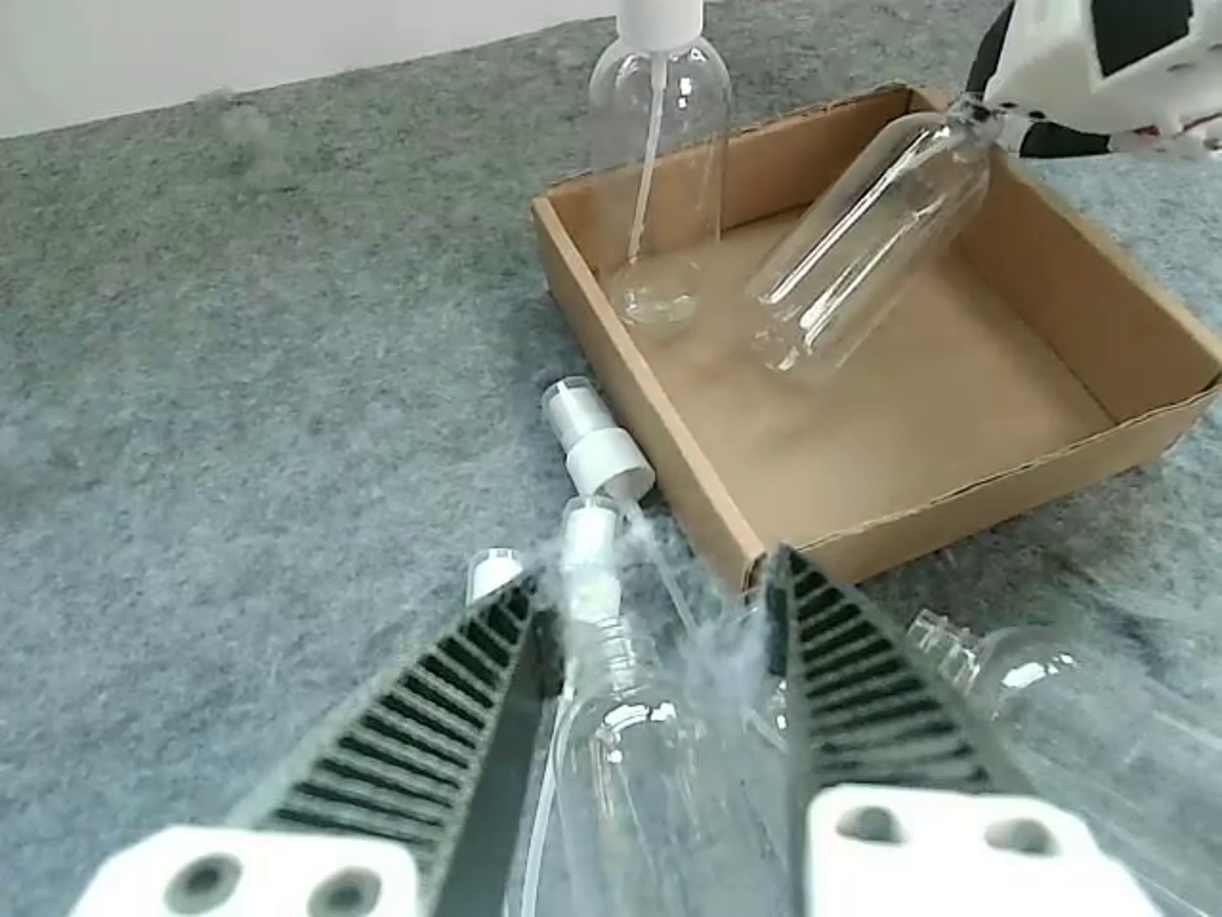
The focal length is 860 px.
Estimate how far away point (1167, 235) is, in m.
0.323
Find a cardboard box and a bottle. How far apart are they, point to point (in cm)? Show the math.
Cardboard box: pixel (1033, 371), depth: about 28.6 cm
Bottle: pixel (659, 85), depth: about 23.1 cm
Offset across the image: about 14.5 cm
Depth offset = 28.6 - 23.1 = 5.5 cm
Total distance = sqrt(offset across the image^2 + depth offset^2) = sqrt(14.5^2 + 5.5^2) = 15.5 cm
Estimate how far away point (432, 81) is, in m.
0.393
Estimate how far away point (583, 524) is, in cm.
24.6
